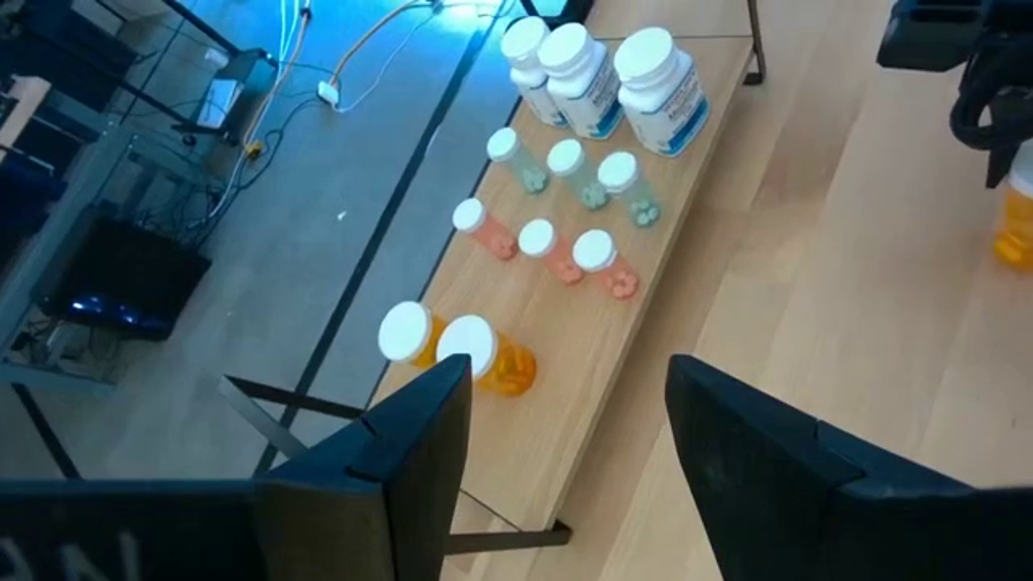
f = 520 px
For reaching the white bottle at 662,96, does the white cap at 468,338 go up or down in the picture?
up

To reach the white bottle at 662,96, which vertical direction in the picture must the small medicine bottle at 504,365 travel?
up

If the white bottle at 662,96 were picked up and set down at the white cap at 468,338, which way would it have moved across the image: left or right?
left

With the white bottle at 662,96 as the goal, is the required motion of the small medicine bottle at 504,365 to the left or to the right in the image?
right

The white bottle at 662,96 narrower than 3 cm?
no

